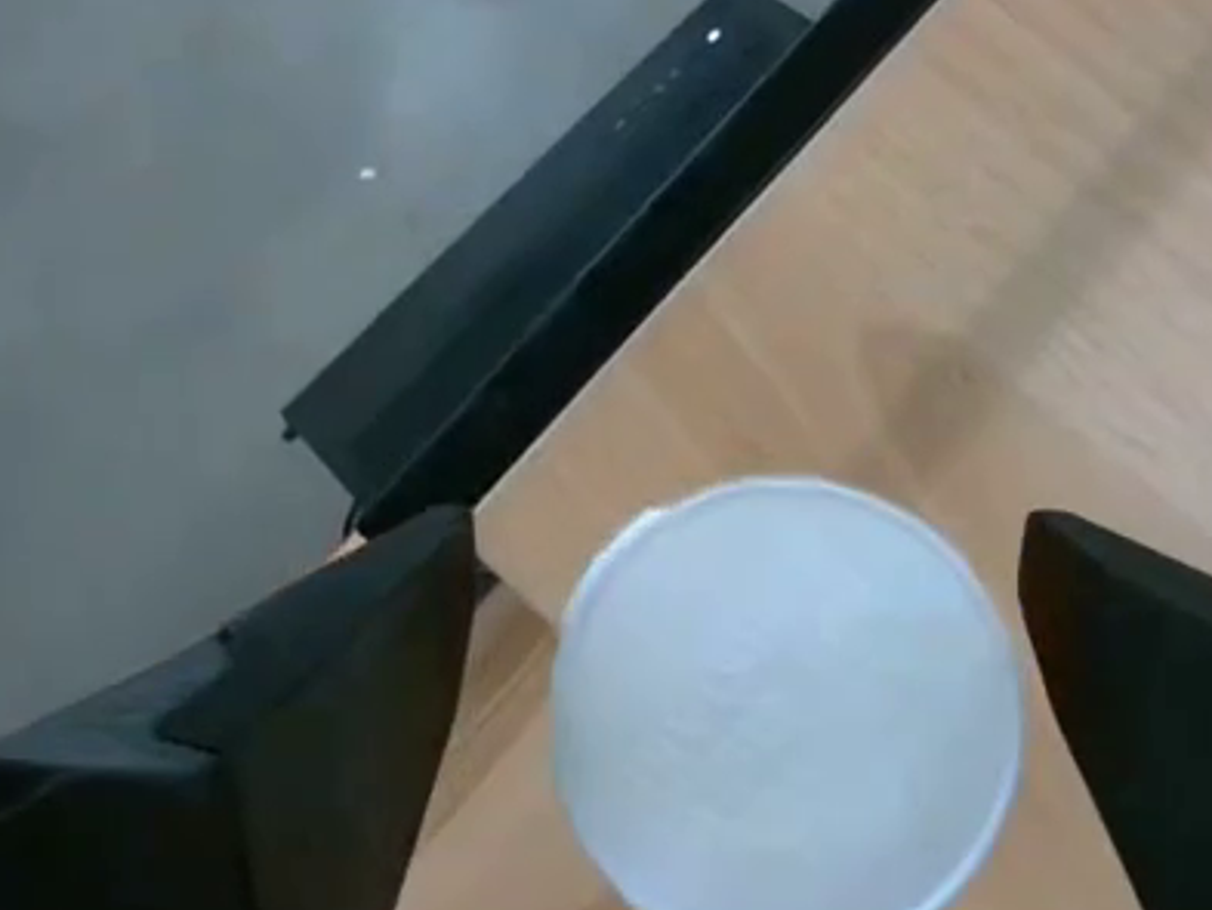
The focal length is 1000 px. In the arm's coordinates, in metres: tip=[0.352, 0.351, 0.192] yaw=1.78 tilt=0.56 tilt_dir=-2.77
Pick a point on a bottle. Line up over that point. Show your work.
Bottle: pixel (787, 704)
Spot straight below the gripper: (771, 558)
Offset right in the picture: about 0.001 m
Offset up in the picture: about -0.013 m
Picture right, in the arm's axes = (cos(yaw), sin(yaw)) = (cos(1.78), sin(1.78)) = (-0.208, 0.978)
Picture up, in the arm's axes = (-sin(yaw), cos(yaw)) = (-0.978, -0.208)
Move = offset right * picture right + offset up * picture up = 0.001 * (-0.208, 0.978) + (-0.013) * (-0.978, -0.208) = (0.013, 0.004) m
Goal = tip + move = (0.352, 0.351) + (0.013, 0.004) = (0.365, 0.355) m
Length of the move = sqrt(0.013^2 + 0.004^2) = 0.014 m
Lined up already (within 0.02 m)? 0.014 < 0.02, so yes
